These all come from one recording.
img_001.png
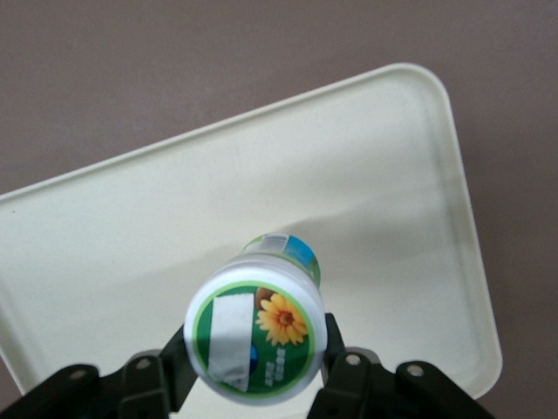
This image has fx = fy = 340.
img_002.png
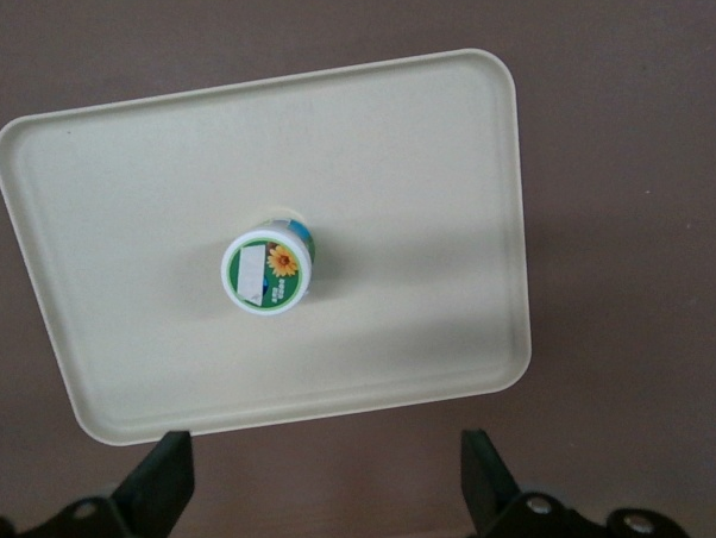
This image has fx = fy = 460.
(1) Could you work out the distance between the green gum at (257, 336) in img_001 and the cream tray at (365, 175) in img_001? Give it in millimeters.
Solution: 159 millimetres.
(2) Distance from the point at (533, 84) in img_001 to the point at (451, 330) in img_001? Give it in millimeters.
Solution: 193 millimetres.
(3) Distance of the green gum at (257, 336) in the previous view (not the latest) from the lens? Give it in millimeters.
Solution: 123 millimetres.
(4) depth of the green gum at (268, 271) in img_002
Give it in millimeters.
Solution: 281 millimetres.
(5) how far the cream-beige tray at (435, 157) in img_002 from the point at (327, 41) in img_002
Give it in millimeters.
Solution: 116 millimetres.
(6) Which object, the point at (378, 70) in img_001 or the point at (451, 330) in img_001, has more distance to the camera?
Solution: The point at (451, 330) in img_001.
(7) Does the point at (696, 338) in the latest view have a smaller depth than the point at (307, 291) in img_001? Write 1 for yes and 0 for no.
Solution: 0
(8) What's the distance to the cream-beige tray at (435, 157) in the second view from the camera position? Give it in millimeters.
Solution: 351 millimetres.
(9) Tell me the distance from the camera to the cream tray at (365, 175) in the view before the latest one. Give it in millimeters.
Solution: 247 millimetres.
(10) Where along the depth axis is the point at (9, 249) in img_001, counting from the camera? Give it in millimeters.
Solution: 264 millimetres.
